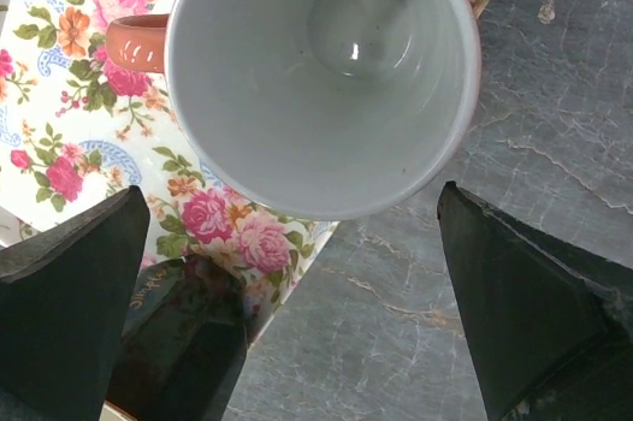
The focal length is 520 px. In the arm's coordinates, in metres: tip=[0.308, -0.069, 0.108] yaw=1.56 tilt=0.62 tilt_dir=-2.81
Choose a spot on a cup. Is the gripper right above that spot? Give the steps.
Cup: pixel (312, 48)
Where the gripper would land: (299, 185)
Error right in the image ≈ -0.013 m, after correcting for the viewing angle (in raw pixels, the point is right of the landing spot)
Error up in the image ≈ 0.031 m
Image right, in the arm's axes = (cos(yaw), sin(yaw)) = (cos(1.56), sin(1.56)) = (0.011, 1.000)
Image up, in the arm's axes = (-sin(yaw), cos(yaw)) = (-1.000, 0.011)
Move = error right × image right + error up × image up = -0.013 × (0.011, 1.000) + 0.031 × (-1.000, 0.011) = (-0.031, -0.013) m
New position = tip + move = (0.308, -0.069) + (-0.031, -0.013) = (0.277, -0.082) m
Length of the move = √((-0.031)² + (-0.013)²) = 0.034 m
Lined up (within 0.02 m)? 0.034 ≥ 0.02, so no
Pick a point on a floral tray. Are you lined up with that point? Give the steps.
Floral tray: pixel (60, 132)
Where the gripper would land: (299, 185)
Error right in the image ≈ -0.157 m
Error up in the image ≈ -0.022 m, after correcting for the viewing angle (in raw pixels, the point is above the landing spot)
Image right, in the arm's axes = (cos(yaw), sin(yaw)) = (cos(1.56), sin(1.56)) = (0.011, 1.000)
Image up, in the arm's axes = (-sin(yaw), cos(yaw)) = (-1.000, 0.011)
Move = error right × image right + error up × image up = -0.157 × (0.011, 1.000) + (-0.022) × (-1.000, 0.011) = (0.020, -0.157) m
New position = tip + move = (0.308, -0.069) + (0.020, -0.157) = (0.328, -0.226) m
Length of the move = √(0.020² + (-0.157)²) = 0.158 m
Lined up (within 0.02 m)? 0.158 ≥ 0.02, so no
